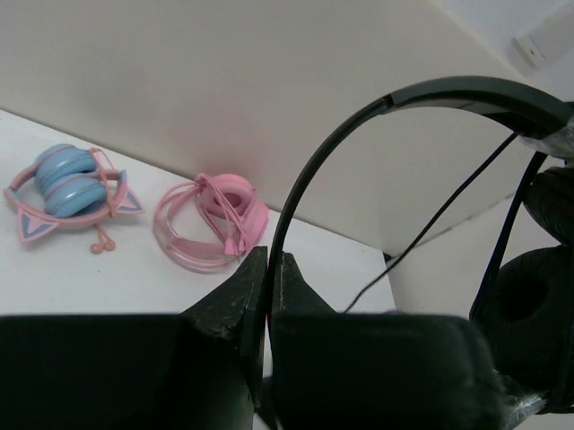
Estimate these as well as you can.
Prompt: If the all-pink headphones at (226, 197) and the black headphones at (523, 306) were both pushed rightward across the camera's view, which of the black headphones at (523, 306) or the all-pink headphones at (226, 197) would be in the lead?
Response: the black headphones

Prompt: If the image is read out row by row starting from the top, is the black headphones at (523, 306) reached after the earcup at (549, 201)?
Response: yes

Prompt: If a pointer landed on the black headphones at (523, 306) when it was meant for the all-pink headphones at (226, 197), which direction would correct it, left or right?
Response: left

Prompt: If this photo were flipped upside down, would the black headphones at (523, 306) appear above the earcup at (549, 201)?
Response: yes

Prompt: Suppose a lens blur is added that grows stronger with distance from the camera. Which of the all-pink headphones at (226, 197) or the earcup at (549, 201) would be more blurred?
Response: the all-pink headphones

